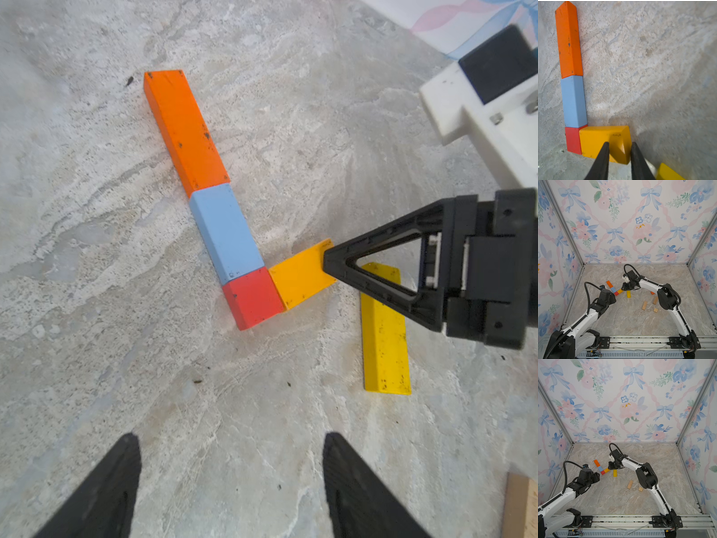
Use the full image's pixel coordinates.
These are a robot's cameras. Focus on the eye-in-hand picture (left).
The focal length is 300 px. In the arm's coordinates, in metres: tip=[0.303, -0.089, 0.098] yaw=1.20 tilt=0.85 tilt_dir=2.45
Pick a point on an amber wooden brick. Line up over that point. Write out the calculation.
Amber wooden brick: at (299, 274)
Spot straight below the gripper: (182, 417)
Gap right in the image: about 0.074 m
Gap up in the image: about 0.083 m
Image right, in the arm's axes = (cos(yaw), sin(yaw)) = (cos(1.20), sin(1.20)) = (0.362, 0.932)
Image up, in the arm's axes = (-sin(yaw), cos(yaw)) = (-0.932, 0.362)
Move = gap right * image right + gap up * image up = 0.074 * (0.362, 0.932) + 0.083 * (-0.932, 0.362) = (-0.051, 0.099) m
New position = tip + move = (0.303, -0.089) + (-0.051, 0.099) = (0.252, 0.010) m
Length of the move = sqrt((-0.051)^2 + 0.099^2) = 0.111 m
Already lined up (within 0.02 m)? 0.111 >= 0.02, so no
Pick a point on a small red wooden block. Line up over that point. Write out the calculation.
Small red wooden block: at (252, 295)
Spot straight below the gripper: (182, 417)
Gap right in the image: about 0.039 m
Gap up in the image: about 0.066 m
Image right, in the arm's axes = (cos(yaw), sin(yaw)) = (cos(1.20), sin(1.20)) = (0.362, 0.932)
Image up, in the arm's axes = (-sin(yaw), cos(yaw)) = (-0.932, 0.362)
Move = gap right * image right + gap up * image up = 0.039 * (0.362, 0.932) + 0.066 * (-0.932, 0.362) = (-0.047, 0.060) m
New position = tip + move = (0.303, -0.089) + (-0.047, 0.060) = (0.256, -0.029) m
Length of the move = sqrt((-0.047)^2 + 0.060^2) = 0.076 m
Already lined up (within 0.02 m)? 0.076 >= 0.02, so no
